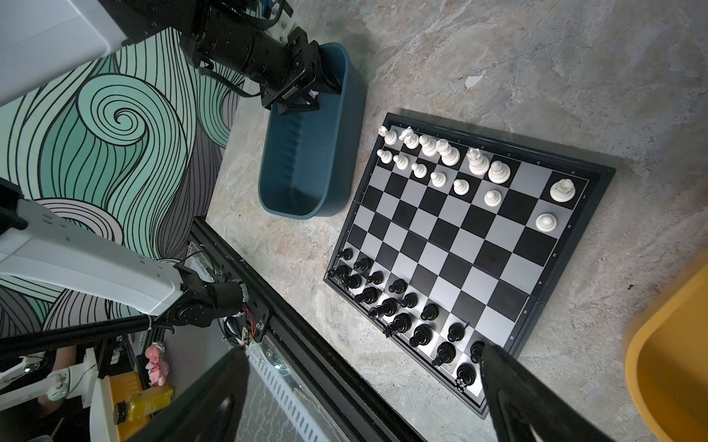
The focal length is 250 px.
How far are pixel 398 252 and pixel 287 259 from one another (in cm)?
24.1

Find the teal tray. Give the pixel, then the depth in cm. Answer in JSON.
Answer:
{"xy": [306, 172], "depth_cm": 45.4}

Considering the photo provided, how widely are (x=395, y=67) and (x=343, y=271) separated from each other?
0.293 m

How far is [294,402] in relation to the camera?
0.413 meters

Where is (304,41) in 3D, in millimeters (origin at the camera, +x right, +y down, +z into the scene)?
(-82, -223, 336)

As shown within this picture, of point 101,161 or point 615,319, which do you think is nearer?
point 615,319

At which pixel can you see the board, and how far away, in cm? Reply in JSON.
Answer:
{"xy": [459, 245], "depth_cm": 27.5}

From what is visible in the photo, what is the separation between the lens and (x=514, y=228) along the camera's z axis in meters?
0.248

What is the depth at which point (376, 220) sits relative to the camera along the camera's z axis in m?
0.339

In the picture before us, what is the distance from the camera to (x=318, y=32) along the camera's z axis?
47.9 cm

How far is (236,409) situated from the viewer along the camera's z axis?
8.7cm

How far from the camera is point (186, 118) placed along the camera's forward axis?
605mm

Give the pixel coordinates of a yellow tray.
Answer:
(670, 364)

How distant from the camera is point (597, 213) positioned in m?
0.231

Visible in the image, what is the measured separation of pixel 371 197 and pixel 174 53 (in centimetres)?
57.3

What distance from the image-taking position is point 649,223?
211mm

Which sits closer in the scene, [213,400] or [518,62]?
[213,400]

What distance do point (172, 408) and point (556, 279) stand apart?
27.5cm

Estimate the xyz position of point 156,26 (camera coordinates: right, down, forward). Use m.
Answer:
(-0.197, -0.169, 0.235)

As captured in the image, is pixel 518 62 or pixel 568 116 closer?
pixel 568 116
